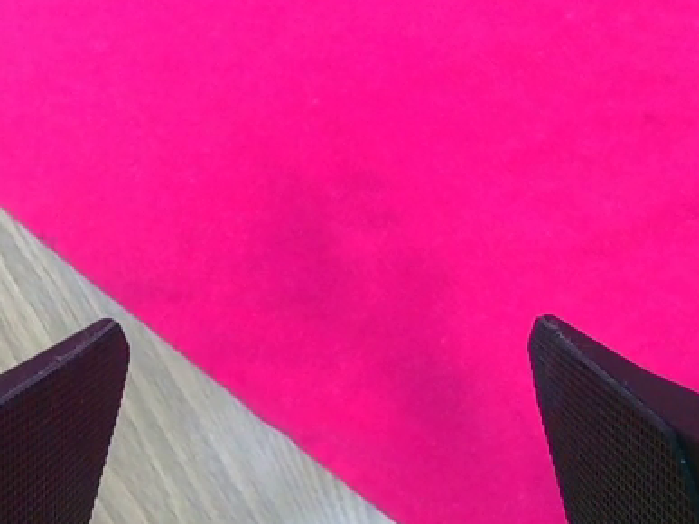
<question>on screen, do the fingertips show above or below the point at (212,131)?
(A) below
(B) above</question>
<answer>A</answer>
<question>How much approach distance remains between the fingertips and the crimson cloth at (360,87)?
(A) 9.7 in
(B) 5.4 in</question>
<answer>B</answer>
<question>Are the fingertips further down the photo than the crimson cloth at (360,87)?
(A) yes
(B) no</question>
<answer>A</answer>
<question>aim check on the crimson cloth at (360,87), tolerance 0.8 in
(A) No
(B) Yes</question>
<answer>A</answer>
